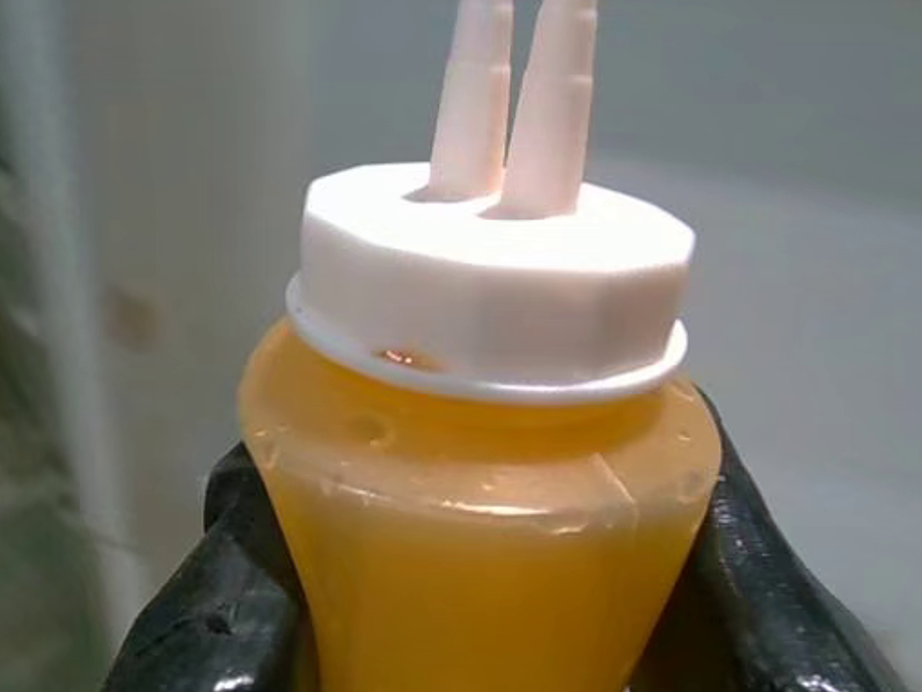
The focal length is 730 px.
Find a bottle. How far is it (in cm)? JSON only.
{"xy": [483, 440], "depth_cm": 5.8}
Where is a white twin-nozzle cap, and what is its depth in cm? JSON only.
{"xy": [474, 273], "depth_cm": 5.4}
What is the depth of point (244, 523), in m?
0.064
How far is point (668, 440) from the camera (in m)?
0.065
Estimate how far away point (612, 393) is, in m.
0.059
